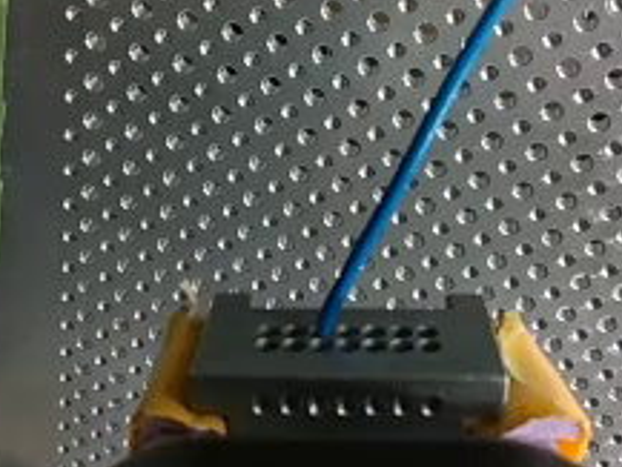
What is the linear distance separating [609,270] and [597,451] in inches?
4.57

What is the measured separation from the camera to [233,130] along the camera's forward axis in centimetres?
39.6

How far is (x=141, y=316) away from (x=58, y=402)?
0.092 metres

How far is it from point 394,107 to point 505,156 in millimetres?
54

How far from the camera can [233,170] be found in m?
0.408

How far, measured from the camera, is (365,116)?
0.380m

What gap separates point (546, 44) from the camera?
349 millimetres

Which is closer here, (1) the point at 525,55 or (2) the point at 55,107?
(1) the point at 525,55

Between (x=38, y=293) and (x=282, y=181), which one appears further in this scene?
(x=38, y=293)

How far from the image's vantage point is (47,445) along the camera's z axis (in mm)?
539

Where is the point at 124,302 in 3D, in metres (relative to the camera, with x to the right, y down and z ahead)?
(-0.099, 0.037, 0.465)

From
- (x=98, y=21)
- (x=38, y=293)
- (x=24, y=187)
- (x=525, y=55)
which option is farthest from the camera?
(x=38, y=293)

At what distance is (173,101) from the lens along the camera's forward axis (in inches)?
15.55

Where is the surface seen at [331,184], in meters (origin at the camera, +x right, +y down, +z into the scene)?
(0.009, -0.023, 0.402)

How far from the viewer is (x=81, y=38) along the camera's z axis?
1.262 feet

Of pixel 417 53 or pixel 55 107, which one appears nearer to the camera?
pixel 417 53

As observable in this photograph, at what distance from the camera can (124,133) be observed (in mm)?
408

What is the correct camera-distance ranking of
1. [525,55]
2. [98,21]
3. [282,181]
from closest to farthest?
1. [525,55]
2. [98,21]
3. [282,181]

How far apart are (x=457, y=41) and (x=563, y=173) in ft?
0.252

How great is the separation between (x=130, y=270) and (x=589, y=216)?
23.1 cm

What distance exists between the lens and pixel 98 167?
421mm

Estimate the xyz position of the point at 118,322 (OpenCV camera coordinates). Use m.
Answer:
(-0.105, 0.049, 0.476)

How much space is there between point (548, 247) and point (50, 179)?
0.244 m
